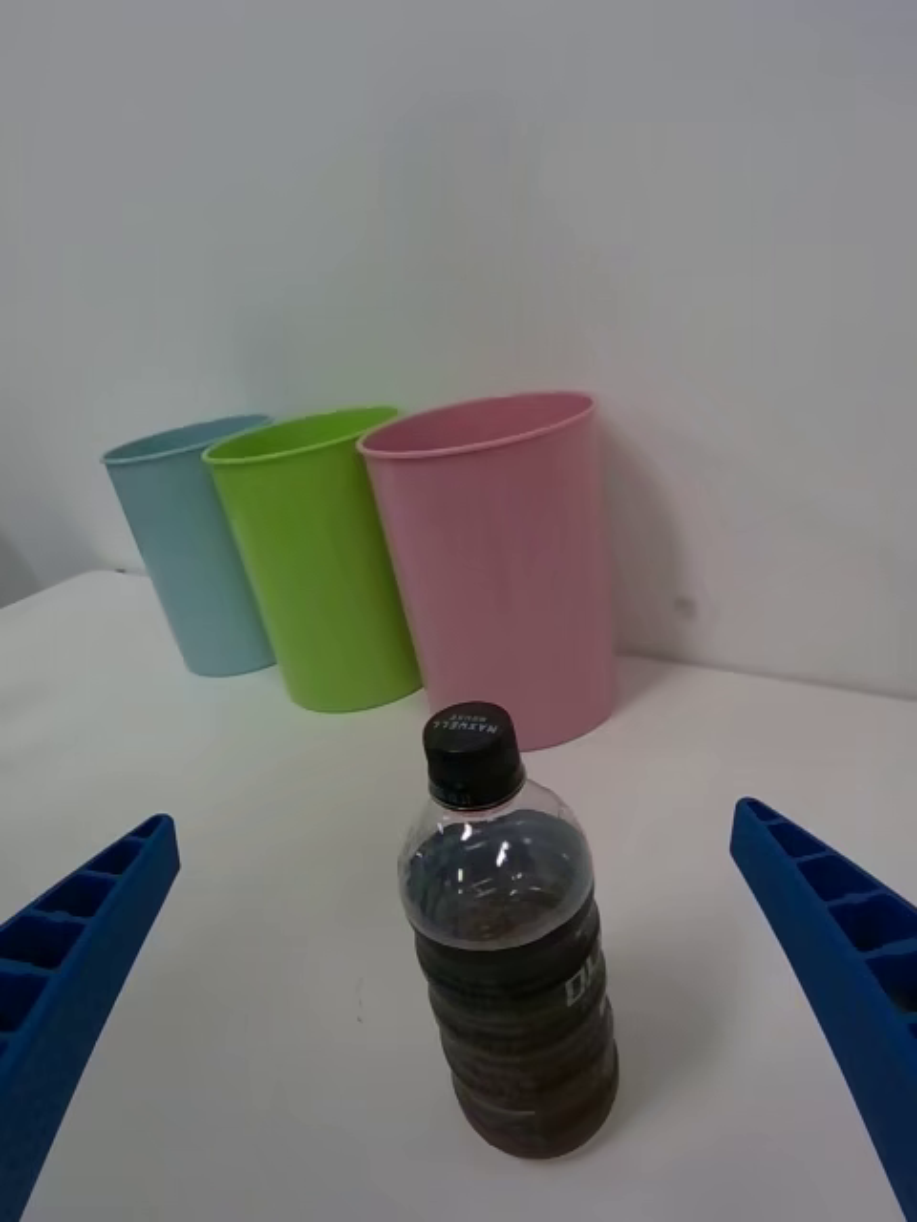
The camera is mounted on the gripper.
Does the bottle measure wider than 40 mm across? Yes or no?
Yes.
